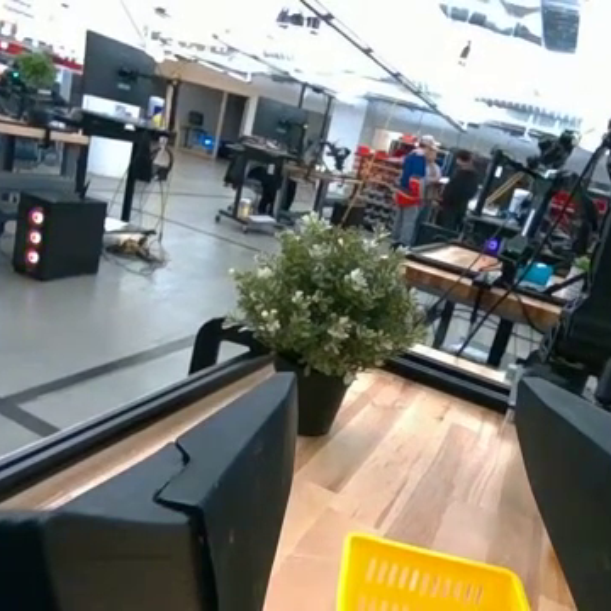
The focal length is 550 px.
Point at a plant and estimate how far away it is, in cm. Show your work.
Pixel: (325, 304)
Endpoints: (280, 236), (377, 366)
Span in the image = sqrt((377 - 280)**2 + (366 - 236)**2) = 162 px
Real span ~ 15.8 cm
Depth = focal length * real span / span in the image = 550 * 15.8 / 162 = 53.6 cm
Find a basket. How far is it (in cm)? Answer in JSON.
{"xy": [397, 576], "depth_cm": 34.3}
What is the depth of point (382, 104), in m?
4.945
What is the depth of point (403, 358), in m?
0.828
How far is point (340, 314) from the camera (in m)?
0.498
